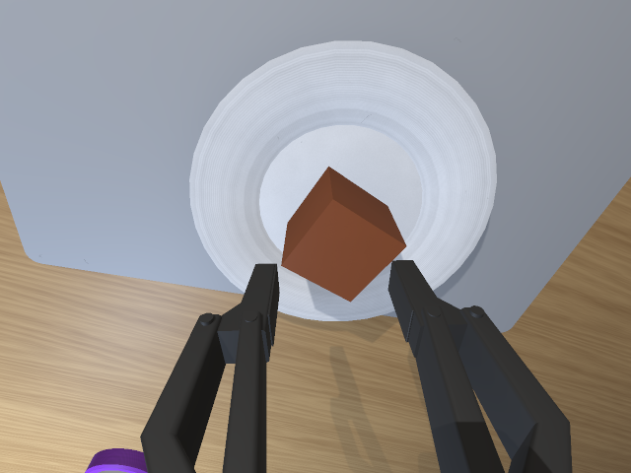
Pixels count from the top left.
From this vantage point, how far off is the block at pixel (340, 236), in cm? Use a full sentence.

The block at pixel (340, 236) lies at roughly 16.3 cm from the camera.

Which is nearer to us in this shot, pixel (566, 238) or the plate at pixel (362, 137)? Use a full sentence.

Of pixel (566, 238) and the plate at pixel (362, 137), the shallower in depth is the plate at pixel (362, 137).

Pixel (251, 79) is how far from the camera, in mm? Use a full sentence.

The distance between the lens and pixel (251, 79) is 157 mm.

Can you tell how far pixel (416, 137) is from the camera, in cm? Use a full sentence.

The estimated depth of pixel (416, 137) from the camera is 18.0 cm.

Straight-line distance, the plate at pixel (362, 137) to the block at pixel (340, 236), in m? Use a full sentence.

Going straight from the plate at pixel (362, 137) to the block at pixel (340, 236) covers 0.065 m.

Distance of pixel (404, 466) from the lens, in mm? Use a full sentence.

The distance from the camera to pixel (404, 466) is 422 mm.

